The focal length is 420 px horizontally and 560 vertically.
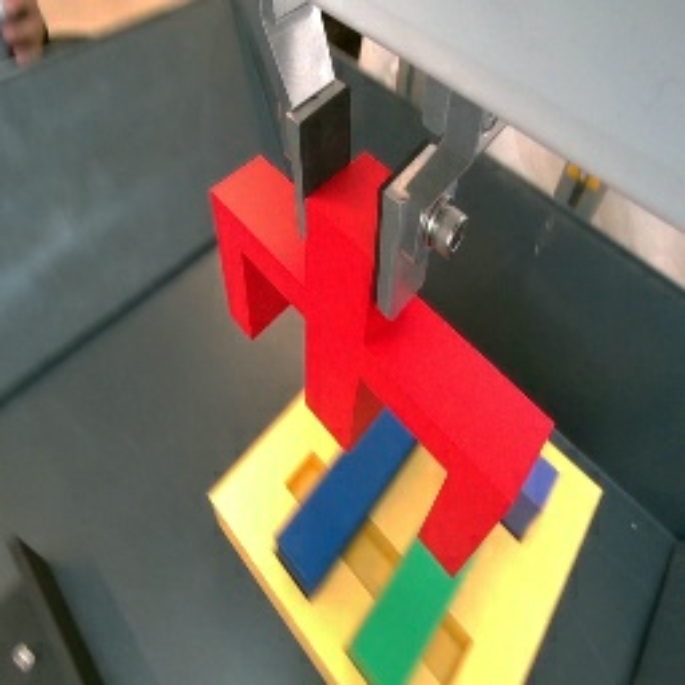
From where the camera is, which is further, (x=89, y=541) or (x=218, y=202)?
(x=89, y=541)

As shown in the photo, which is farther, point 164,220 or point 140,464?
point 164,220

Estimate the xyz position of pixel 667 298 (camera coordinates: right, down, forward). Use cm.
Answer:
(26.8, -2.6, 33.3)

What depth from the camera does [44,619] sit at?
0.286m

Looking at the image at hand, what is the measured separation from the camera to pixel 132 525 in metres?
0.366

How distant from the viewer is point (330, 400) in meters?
0.195

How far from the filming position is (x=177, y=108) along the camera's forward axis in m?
0.506

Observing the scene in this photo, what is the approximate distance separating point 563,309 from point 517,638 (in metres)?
0.223

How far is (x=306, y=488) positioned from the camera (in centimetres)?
35.9

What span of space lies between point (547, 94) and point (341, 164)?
9.0cm

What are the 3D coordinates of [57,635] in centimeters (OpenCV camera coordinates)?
(-19.0, 15.1, 28.3)

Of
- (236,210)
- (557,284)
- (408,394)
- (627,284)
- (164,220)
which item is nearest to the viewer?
(408,394)

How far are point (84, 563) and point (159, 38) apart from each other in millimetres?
437

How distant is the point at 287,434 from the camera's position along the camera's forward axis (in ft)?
1.169

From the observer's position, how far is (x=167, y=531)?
0.366 metres

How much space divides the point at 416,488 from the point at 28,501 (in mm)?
342

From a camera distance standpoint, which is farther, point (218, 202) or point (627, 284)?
point (627, 284)

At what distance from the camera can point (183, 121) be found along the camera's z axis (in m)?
0.509

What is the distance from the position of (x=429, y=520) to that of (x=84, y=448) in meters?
0.357

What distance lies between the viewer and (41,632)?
32.0cm

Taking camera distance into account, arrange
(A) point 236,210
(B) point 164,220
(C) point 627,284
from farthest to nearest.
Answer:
1. (B) point 164,220
2. (C) point 627,284
3. (A) point 236,210

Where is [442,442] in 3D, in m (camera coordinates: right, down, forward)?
(0.038, 0.026, 0.145)
